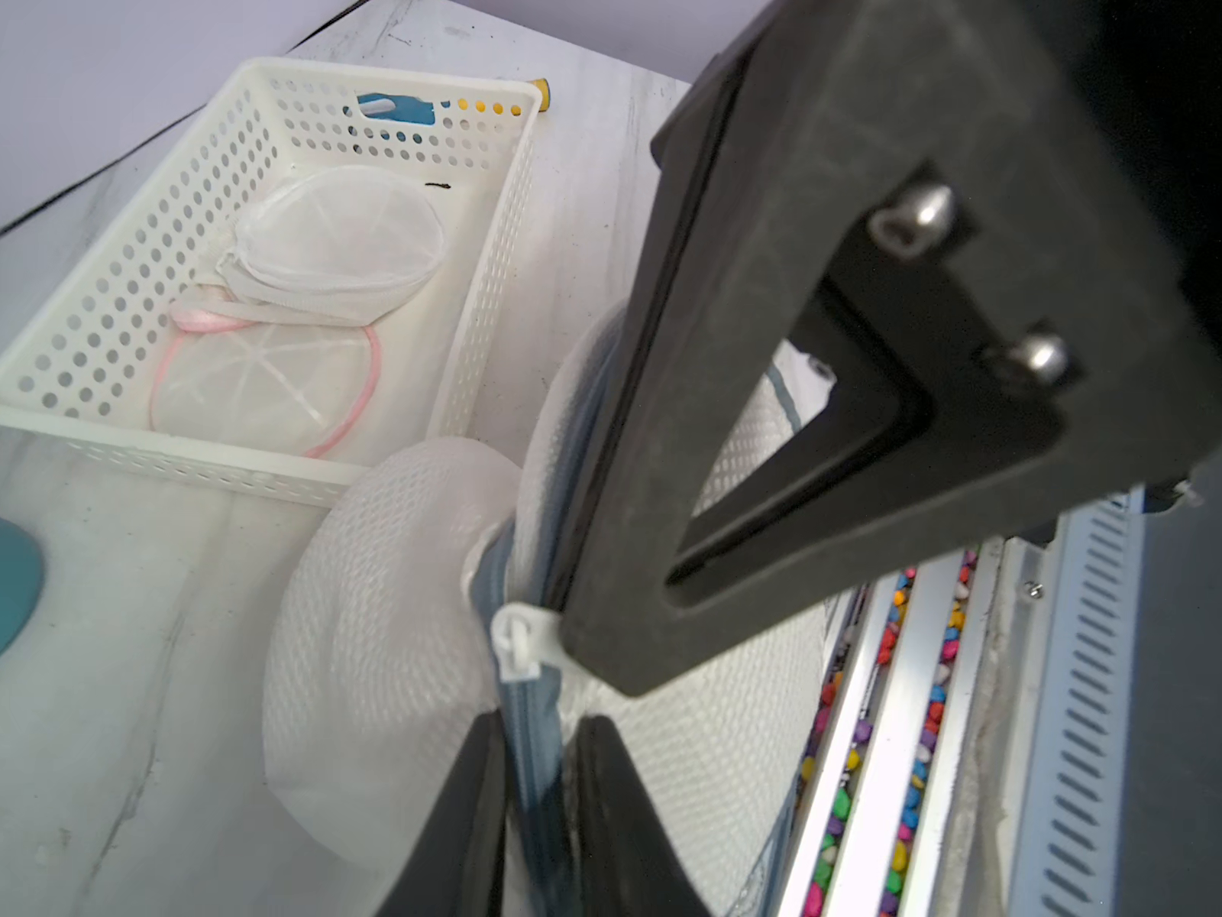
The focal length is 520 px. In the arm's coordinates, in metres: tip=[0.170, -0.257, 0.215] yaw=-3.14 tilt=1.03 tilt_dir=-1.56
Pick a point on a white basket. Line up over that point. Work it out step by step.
White basket: pixel (69, 383)
Spot straight below the gripper: (549, 743)
Offset right in the image ≈ -0.300 m
Offset up in the image ≈ 0.196 m
Image right, in the arm's axes = (cos(yaw), sin(yaw)) = (cos(-3.14), sin(-3.14)) = (-1.000, -0.002)
Image up, in the arm's axes = (-sin(yaw), cos(yaw)) = (0.002, -1.000)
Move = offset right × image right + offset up × image up = -0.300 × (-1.000, -0.002) + 0.196 × (0.002, -1.000) = (0.300, -0.195) m
Target = tip + move = (0.170, -0.257) + (0.300, -0.195) = (0.470, -0.452) m
Length of the move = √(0.300² + (-0.195)²) = 0.358 m
Lined up before the move (within 0.02 m)? 0.358 ≥ 0.02, so no
